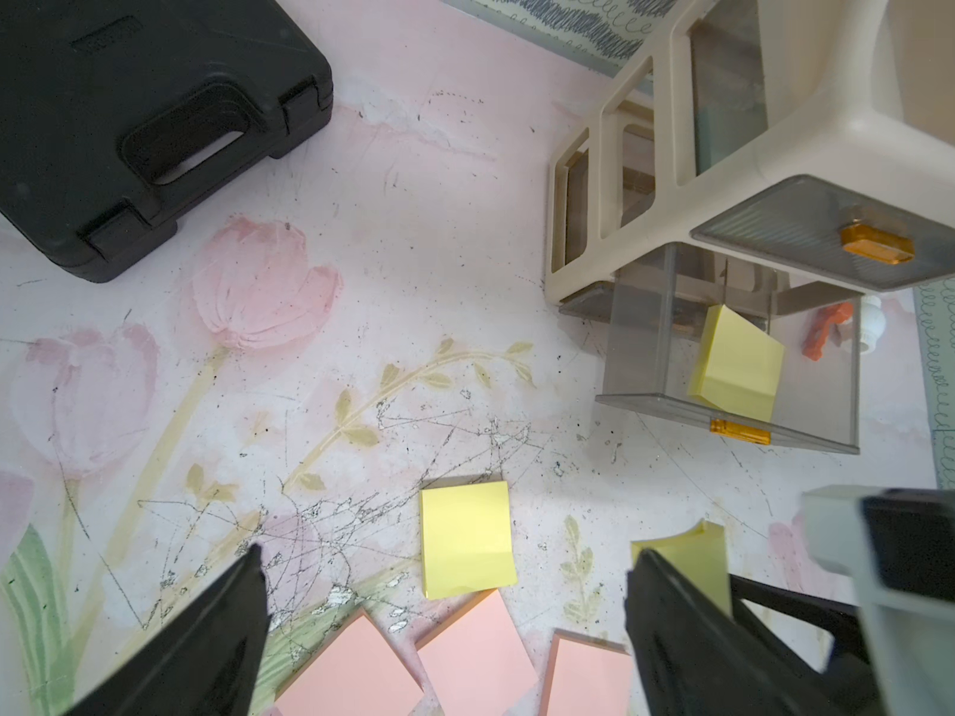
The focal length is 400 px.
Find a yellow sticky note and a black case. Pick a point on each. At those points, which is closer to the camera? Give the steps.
Yellow sticky note: pixel (466, 523), depth: about 33.3 cm
Black case: pixel (64, 100), depth: about 25.1 cm
Comparison: 25.1 < 33.3
Closer to the camera: black case
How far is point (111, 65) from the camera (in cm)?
26.3
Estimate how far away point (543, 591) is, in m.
0.354
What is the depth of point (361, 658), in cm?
29.4
